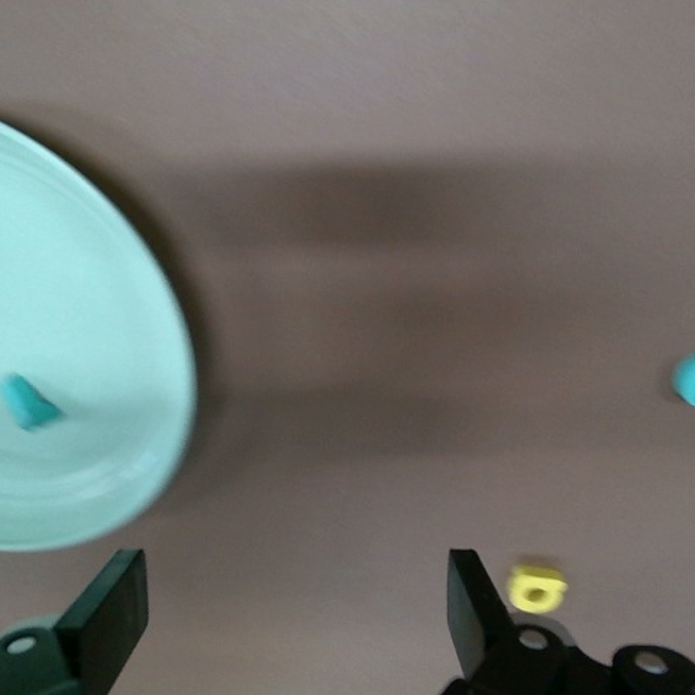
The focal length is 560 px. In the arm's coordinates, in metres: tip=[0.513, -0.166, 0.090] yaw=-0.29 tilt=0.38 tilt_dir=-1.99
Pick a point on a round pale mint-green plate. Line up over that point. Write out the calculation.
Round pale mint-green plate: pixel (5, 268)
Spot straight below the gripper: (320, 397)
Gap right in the picture ≈ -0.127 m
Gap up in the picture ≈ 0.060 m
Picture right, in the arm's axes = (cos(yaw), sin(yaw)) = (cos(-0.29), sin(-0.29)) = (0.958, -0.286)
Picture up, in the arm's axes = (-sin(yaw), cos(yaw)) = (0.286, 0.958)
Move = gap right × picture right + gap up × picture up = -0.127 × (0.958, -0.286) + 0.060 × (0.286, 0.958) = (-0.105, 0.094) m
Goal = tip + move = (0.513, -0.166) + (-0.105, 0.094) = (0.408, -0.072) m
Length of the move = √((-0.105)² + 0.094²) = 0.141 m
Lined up before moving (within 0.02 m)? 0.141 ≥ 0.02, so no
